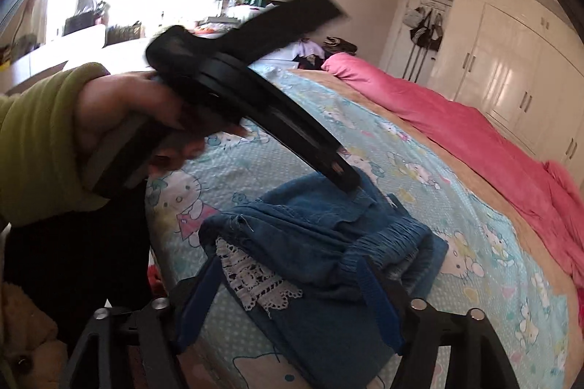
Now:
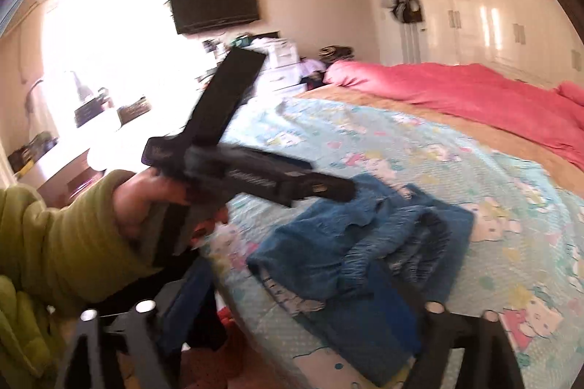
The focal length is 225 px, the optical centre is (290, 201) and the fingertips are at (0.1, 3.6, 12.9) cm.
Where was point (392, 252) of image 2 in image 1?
[395, 261]
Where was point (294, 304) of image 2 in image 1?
[250, 295]
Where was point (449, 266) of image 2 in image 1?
[421, 292]
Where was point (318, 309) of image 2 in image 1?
[281, 308]
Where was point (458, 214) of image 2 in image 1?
[438, 242]
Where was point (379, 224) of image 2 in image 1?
[376, 227]
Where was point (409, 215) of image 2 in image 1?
[415, 230]
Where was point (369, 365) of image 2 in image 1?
[328, 381]
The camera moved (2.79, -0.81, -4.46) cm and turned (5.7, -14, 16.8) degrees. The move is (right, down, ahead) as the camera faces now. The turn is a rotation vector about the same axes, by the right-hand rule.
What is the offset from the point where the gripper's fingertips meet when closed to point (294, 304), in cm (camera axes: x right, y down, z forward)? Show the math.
Match in image 1: (250, 295)
Lens distortion: small
Corrected for the turn = (250, 295) rotated by (-5.7, 14, -16.8) degrees = (338, 322)
Shift in x = 338 - 294 = 44 px
Pixels from centre = 338 - 290 = 48 px
Depth = (focal length * move right - pixels from centre * move ahead) / shift = (225 * 2.79 - 48 * (-4.46)) / 44 = (627.75 - (-214.08)) / 44 = 841.83 / 44 = 19.1 cm
Right of the camera ≈ 0.4 cm
Down from the camera ≈ 9.4 cm
From the fingertips = (right, down, depth) - fingertips = (0.4, 9.4, 19.1) - (0.1, 3.6, 12.9) = (0.3, 5.8, 6.2) cm
Is that point where the fingertips would close? no
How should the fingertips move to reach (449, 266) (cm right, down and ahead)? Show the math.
Match in image 1: (421, 292)
Lens distortion: large, but it has little effect on this depth
Corrected for the turn = (421, 292) rotated by (-5.7, 14, -16.8) degrees = (550, 280)
Shift in x = 550 - 449 = 101 px
Pixels from centre = 550 - 290 = 260 px
Depth = (focal length * move right - pixels from centre * move ahead) / shift = (225 * 2.79 - 260 * (-4.46)) / 101 = (627.75 - (-1159.6)) / 101 = 1787.35 / 101 = 17.7 cm
Right of the camera ≈ 16.0 cm
Down from the camera ≈ 6.6 cm
From the fingertips = (right, down, depth) - fingertips = (16.0, 6.6, 17.7) - (0.1, 3.6, 12.9) = (15.9, 3.0, 4.8) cm
Is that point where the fingertips would close? no
